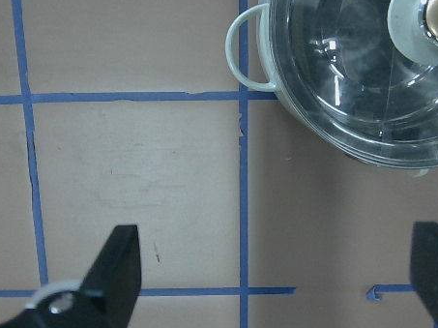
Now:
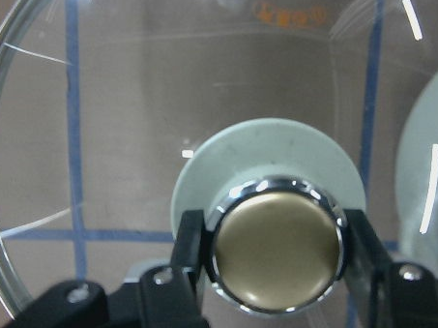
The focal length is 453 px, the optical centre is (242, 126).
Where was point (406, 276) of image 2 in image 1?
on the gripper
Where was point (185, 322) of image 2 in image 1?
on the gripper
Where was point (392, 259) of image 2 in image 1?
on the gripper
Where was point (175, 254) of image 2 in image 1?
on the gripper
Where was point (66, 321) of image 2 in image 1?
on the gripper
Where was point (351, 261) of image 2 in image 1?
on the gripper
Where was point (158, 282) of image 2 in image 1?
on the gripper
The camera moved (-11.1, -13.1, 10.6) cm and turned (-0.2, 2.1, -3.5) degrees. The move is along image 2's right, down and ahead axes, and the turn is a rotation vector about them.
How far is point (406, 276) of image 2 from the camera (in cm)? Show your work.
In image 1: it moves with the camera, so can't triangulate
Estimated depth: about 10.8 cm
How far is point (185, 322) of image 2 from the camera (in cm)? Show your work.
In image 1: it moves with the camera, so can't triangulate
Estimated depth: about 8.5 cm
